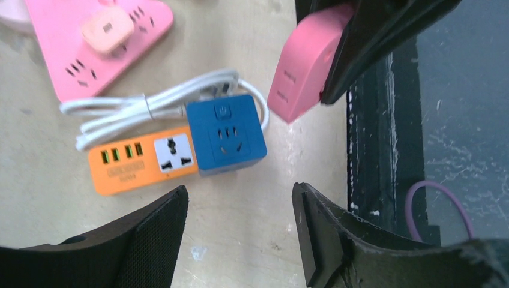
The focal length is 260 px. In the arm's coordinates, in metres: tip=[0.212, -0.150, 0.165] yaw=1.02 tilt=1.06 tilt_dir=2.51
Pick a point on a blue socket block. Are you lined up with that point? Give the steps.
Blue socket block: at (230, 148)
Going straight down, the gripper lands at: (229, 194)
Error right in the picture: about -0.005 m
Error up in the picture: about 0.035 m
Picture right, in the arm's axes = (cos(yaw), sin(yaw)) = (cos(1.02), sin(1.02)) = (0.523, 0.852)
Picture up, in the arm's axes = (-sin(yaw), cos(yaw)) = (-0.852, 0.523)
Move = error right * picture right + error up * picture up = -0.005 * (0.523, 0.852) + 0.035 * (-0.852, 0.523) = (-0.032, 0.014) m
Goal = tip + move = (0.212, -0.150) + (-0.032, 0.014) = (0.180, -0.136) m
Length of the move = sqrt((-0.032)^2 + 0.014^2) = 0.035 m
Lined up (within 0.02 m)? 0.035 >= 0.02, so no
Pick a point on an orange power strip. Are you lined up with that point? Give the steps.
Orange power strip: at (143, 160)
Going straight down, the gripper lands at: (229, 194)
Error right in the picture: about -0.088 m
Error up in the picture: about 0.031 m
Picture right, in the arm's axes = (cos(yaw), sin(yaw)) = (cos(1.02), sin(1.02)) = (0.523, 0.852)
Picture up, in the arm's axes = (-sin(yaw), cos(yaw)) = (-0.852, 0.523)
Move = error right * picture right + error up * picture up = -0.088 * (0.523, 0.852) + 0.031 * (-0.852, 0.523) = (-0.072, -0.059) m
Goal = tip + move = (0.212, -0.150) + (-0.072, -0.059) = (0.140, -0.209) m
Length of the move = sqrt((-0.072)^2 + (-0.059)^2) = 0.093 m
Lined up (within 0.02 m)? 0.093 >= 0.02, so no
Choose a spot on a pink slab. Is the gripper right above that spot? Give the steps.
Pink slab: at (83, 71)
Going straight down, the gripper lands at: (229, 194)
Error right in the picture: about -0.150 m
Error up in the picture: about 0.117 m
Picture right, in the arm's axes = (cos(yaw), sin(yaw)) = (cos(1.02), sin(1.02)) = (0.523, 0.852)
Picture up, in the arm's axes = (-sin(yaw), cos(yaw)) = (-0.852, 0.523)
Move = error right * picture right + error up * picture up = -0.150 * (0.523, 0.852) + 0.117 * (-0.852, 0.523) = (-0.178, -0.067) m
Goal = tip + move = (0.212, -0.150) + (-0.178, -0.067) = (0.034, -0.217) m
Length of the move = sqrt((-0.178)^2 + (-0.067)^2) = 0.190 m
Lined up (within 0.02 m)? 0.190 >= 0.02, so no
